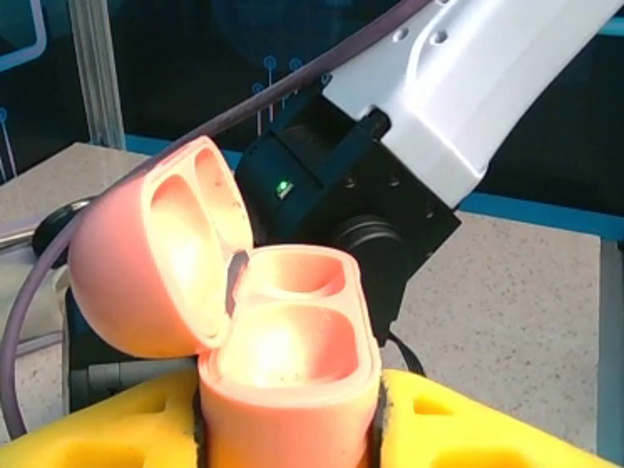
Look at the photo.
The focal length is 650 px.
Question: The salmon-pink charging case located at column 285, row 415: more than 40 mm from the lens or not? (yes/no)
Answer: yes

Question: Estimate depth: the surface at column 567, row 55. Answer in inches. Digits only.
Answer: 9.7

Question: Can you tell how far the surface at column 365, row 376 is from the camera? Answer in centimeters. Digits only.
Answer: 7.2

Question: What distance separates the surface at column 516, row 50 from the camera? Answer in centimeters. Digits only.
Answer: 23.6

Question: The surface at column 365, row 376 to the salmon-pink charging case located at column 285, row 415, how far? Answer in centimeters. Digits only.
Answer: 1.0

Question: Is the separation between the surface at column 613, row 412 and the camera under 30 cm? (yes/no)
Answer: no

